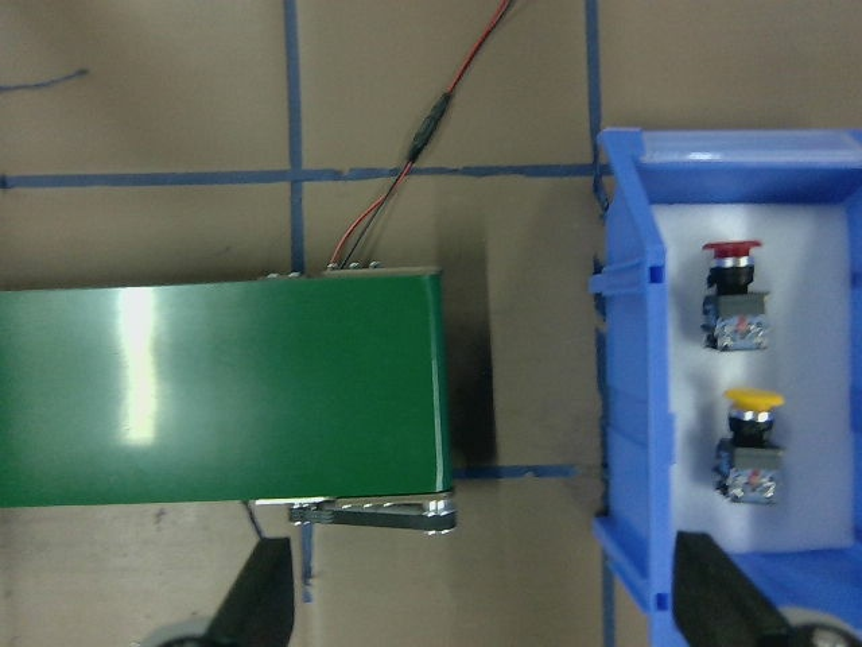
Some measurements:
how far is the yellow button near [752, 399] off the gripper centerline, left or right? About 0.204 m right, I think.
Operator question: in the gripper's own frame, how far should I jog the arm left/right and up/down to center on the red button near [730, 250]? Move the gripper 0.189 m right and 0.081 m up.
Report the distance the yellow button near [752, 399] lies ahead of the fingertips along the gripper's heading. 0.269 m in the pointing direction.
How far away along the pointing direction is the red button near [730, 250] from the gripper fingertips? The red button near [730, 250]: 0.280 m.
